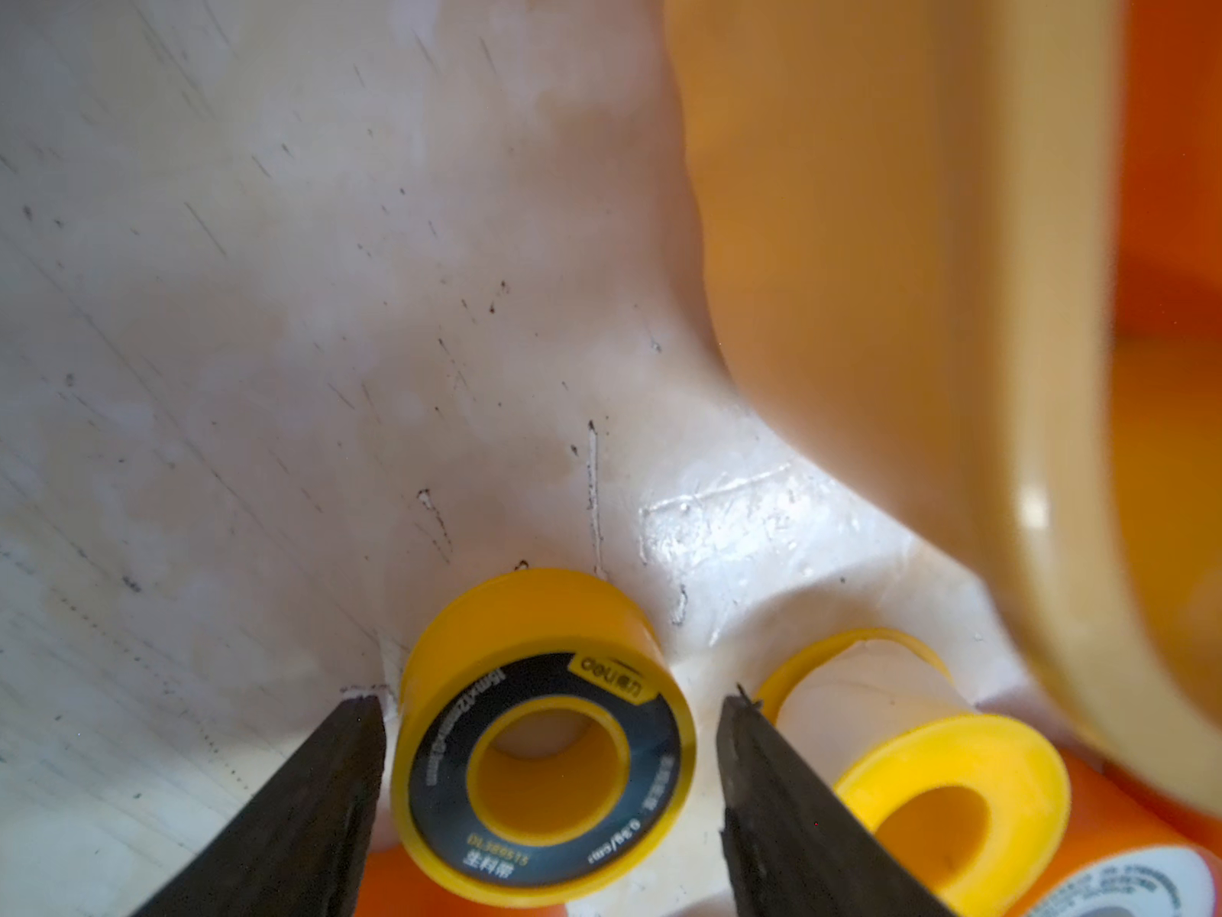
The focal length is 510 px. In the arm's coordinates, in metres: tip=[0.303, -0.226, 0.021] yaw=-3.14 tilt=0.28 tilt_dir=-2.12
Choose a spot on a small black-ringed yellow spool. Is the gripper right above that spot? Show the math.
Small black-ringed yellow spool: pixel (544, 746)
Where the gripper would land: (536, 733)
Error right in the image: about 0.002 m
Error up in the image: about -0.004 m
Image right, in the arm's axes = (cos(yaw), sin(yaw)) = (cos(-3.14), sin(-3.14)) = (-1.000, -0.002)
Image up, in the arm's axes = (-sin(yaw), cos(yaw)) = (0.002, -1.000)
Move = error right * image right + error up * image up = 0.002 * (-1.000, -0.002) + (-0.004) * (0.002, -1.000) = (-0.002, 0.004) m
New position = tip + move = (0.303, -0.226) + (-0.002, 0.004) = (0.301, -0.222) m
Distance to move = sqrt((-0.002)^2 + 0.004^2) = 0.004 m
Lined up (within 0.02 m)? 0.004 < 0.02, so yes
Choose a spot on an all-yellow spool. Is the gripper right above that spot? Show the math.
All-yellow spool: pixel (910, 755)
Where the gripper would land: (536, 733)
Error right in the image: about 0.062 m
Error up in the image: about 0.003 m
Image right, in the arm's axes = (cos(yaw), sin(yaw)) = (cos(-3.14), sin(-3.14)) = (-1.000, -0.002)
Image up, in the arm's axes = (-sin(yaw), cos(yaw)) = (0.002, -1.000)
Move = error right * image right + error up * image up = 0.062 * (-1.000, -0.002) + 0.003 * (0.002, -1.000) = (-0.062, -0.003) m
New position = tip + move = (0.303, -0.226) + (-0.062, -0.003) = (0.241, -0.229) m
Distance to move = sqrt((-0.062)^2 + (-0.003)^2) = 0.062 m
Lined up (within 0.02 m)? 0.062 >= 0.02, so no
